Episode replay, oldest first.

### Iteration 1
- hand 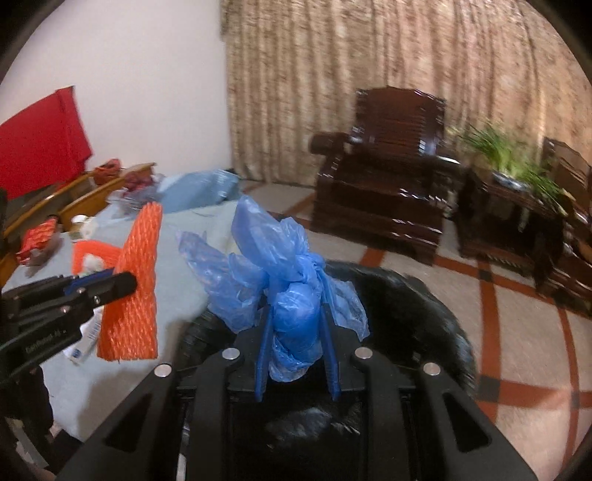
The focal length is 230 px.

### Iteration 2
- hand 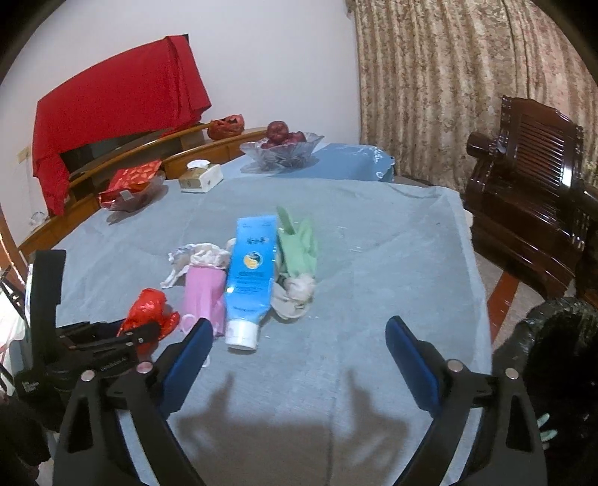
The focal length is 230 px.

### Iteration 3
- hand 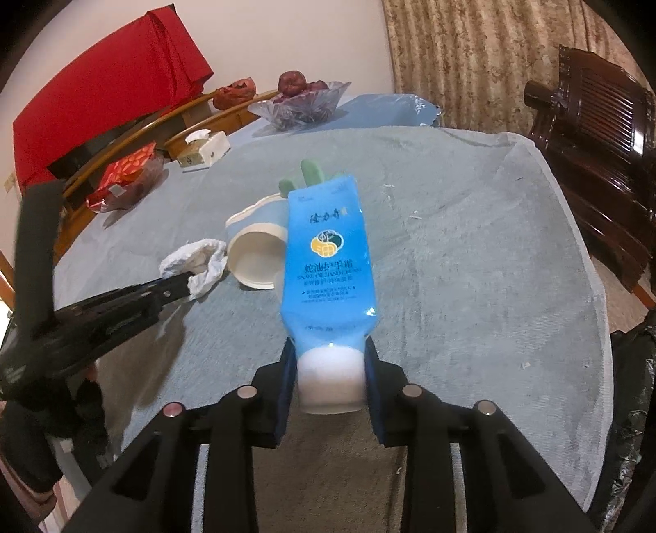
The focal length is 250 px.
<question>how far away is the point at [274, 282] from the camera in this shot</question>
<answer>Approximately 0.178 meters.</answer>
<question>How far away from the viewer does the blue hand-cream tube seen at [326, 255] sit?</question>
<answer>Looks like 0.131 meters.</answer>
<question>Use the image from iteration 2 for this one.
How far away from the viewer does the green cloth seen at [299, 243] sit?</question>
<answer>Approximately 0.252 meters.</answer>
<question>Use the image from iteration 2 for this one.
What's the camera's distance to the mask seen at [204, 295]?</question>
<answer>0.215 meters from the camera.</answer>
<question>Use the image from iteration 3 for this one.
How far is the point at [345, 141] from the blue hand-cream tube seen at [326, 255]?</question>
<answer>Roughly 0.285 meters.</answer>
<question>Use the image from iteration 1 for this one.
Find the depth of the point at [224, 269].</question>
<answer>Close to 0.123 meters.</answer>
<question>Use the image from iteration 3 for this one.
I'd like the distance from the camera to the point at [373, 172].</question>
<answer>I'd estimate 0.270 meters.</answer>
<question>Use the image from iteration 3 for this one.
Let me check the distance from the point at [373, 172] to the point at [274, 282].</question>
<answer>0.181 meters</answer>
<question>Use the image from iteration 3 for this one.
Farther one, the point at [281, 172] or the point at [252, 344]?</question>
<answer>It would be the point at [281, 172].</answer>
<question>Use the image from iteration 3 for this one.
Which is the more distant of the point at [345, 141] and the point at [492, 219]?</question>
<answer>The point at [345, 141] is the more distant one.</answer>
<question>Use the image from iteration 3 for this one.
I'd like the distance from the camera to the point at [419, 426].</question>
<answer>0.060 meters, roughly.</answer>
